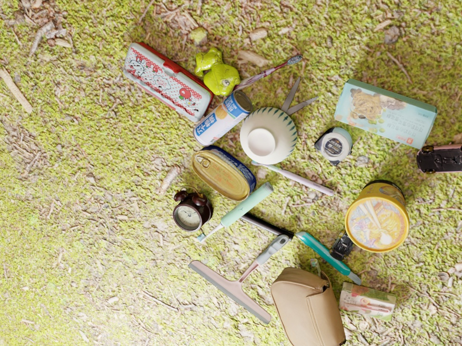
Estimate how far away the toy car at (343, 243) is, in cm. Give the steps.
Edges: (346, 232), (331, 256)
Physical size ≈ 6.0 cm
Size in the image = √((346 − 331)² + (256 − 232)²) = 28 px
Focal length ≈ 440 px
Depth = focal length × physical size / size in the image = 440 × 6.0 / 28 = 94.3 cm
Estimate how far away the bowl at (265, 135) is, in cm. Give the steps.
Edges: (239, 135), (297, 135)
Physical size ≈ 11.5 cm
Size in the image = 297 − 239 = 58 px
Depth = focal length × physical size / size in the image = 440 × 11.5 / 58 = 87.2 cm
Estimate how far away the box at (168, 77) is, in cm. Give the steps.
Edges: (127, 53), (208, 107)
Physical size ≈ 20.4 cm
Size in the image = √((208 − 127)² + (107 − 53)²) = 97 px
Depth = focal length × physical size / size in the image = 440 × 20.4 / 97 = 92.5 cm
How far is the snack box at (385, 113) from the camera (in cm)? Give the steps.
Edges: (339, 97), (432, 128)
Physical size ≈ 18.2 cm
Size in the image = √((432 − 339)² + (128 − 97)²) = 98 px
Depth = focal length × physical size / size in the image = 440 × 18.2 / 98 = 81.7 cm
